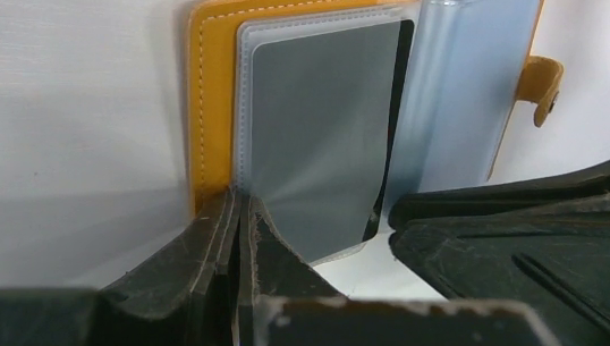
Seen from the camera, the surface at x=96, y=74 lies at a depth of 111 millimetres.
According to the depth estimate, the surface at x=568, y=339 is 148 millimetres from the camera.
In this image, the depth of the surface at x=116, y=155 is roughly 123 millimetres.
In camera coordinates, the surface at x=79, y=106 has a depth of 112 millimetres.
